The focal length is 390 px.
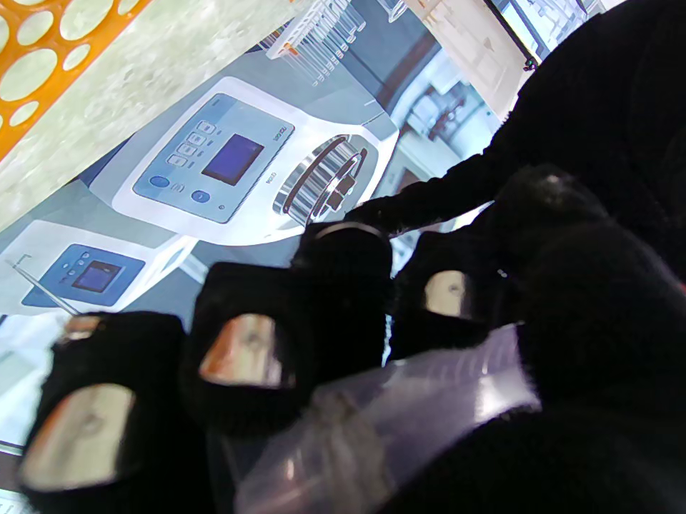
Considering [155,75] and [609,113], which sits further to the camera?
[155,75]

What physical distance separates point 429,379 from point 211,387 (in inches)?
1.48

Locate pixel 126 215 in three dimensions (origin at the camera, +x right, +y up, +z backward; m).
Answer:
(-0.342, 0.066, -0.588)

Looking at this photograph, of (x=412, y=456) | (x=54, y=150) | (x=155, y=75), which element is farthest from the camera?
(x=155, y=75)

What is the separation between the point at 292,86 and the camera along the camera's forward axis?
912 millimetres

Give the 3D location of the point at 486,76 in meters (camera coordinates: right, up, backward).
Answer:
(0.821, 1.044, -2.323)

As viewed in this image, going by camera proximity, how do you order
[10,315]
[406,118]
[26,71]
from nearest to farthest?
[26,71]
[10,315]
[406,118]

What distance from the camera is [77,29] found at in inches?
6.24

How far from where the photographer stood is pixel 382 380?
0.229ft

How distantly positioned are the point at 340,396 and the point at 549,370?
0.111 ft

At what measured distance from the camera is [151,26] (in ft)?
1.043

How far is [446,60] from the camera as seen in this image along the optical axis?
1216mm

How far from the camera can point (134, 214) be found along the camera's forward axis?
59.5cm

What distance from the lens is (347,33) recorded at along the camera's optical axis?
110.7 cm

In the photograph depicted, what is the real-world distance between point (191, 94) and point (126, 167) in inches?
8.40

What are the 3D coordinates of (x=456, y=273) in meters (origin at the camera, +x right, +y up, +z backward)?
(0.023, -0.003, -0.081)

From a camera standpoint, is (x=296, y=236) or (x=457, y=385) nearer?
(x=457, y=385)

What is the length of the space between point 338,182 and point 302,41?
415 mm

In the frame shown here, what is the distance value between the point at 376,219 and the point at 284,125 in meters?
0.738

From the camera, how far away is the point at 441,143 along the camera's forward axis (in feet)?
4.040

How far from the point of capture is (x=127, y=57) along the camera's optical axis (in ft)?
1.066

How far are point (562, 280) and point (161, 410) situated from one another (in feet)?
0.223

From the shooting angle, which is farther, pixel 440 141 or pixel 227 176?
pixel 440 141
